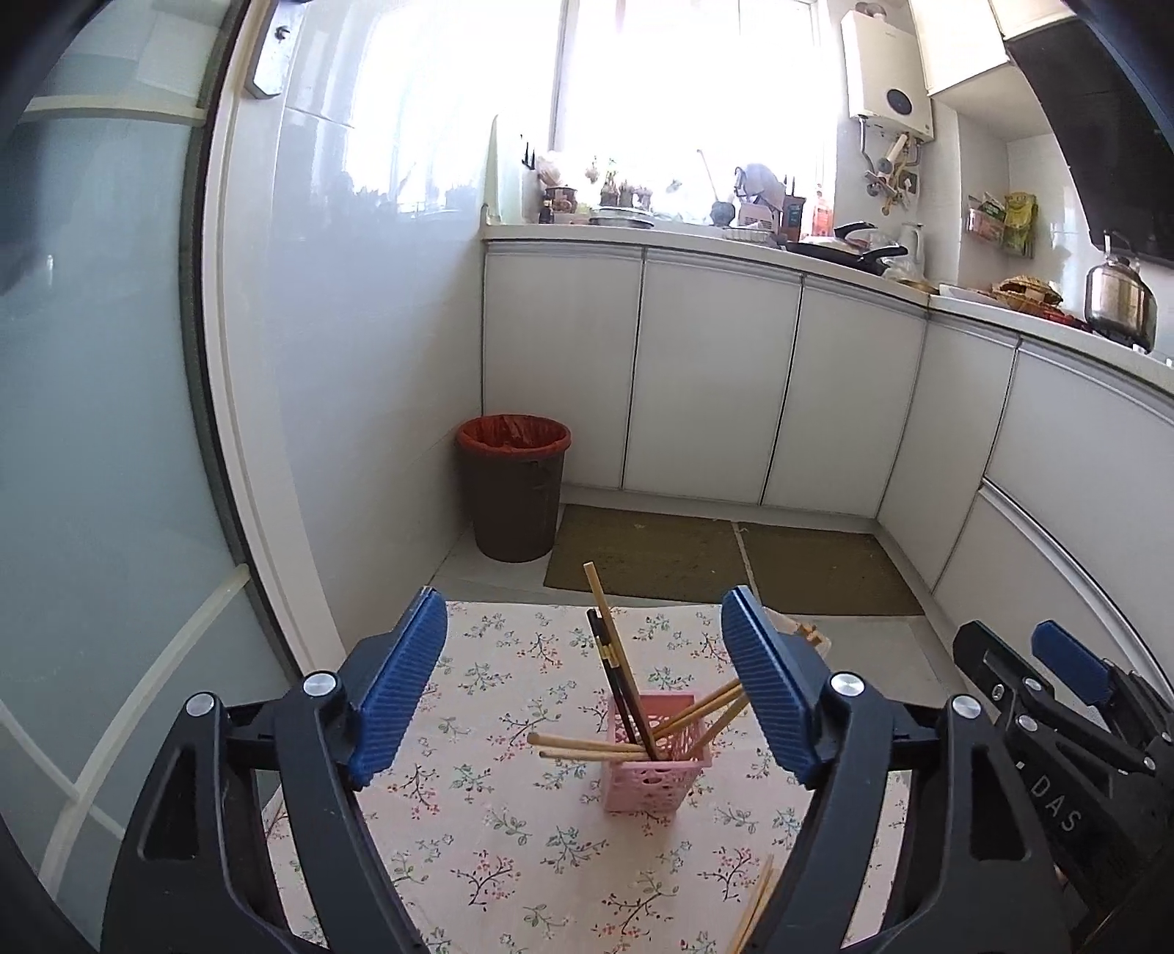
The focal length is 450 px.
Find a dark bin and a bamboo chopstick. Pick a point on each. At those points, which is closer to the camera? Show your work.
Dark bin: pixel (511, 455), depth: about 92.3 cm
Bamboo chopstick: pixel (731, 713), depth: about 26.9 cm
Compare the depths: 26.9 < 92.3
Answer: bamboo chopstick
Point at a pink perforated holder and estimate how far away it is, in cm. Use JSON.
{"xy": [633, 787], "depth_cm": 29.5}
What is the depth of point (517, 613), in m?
0.542
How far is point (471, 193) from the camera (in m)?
0.859
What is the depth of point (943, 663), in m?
0.744
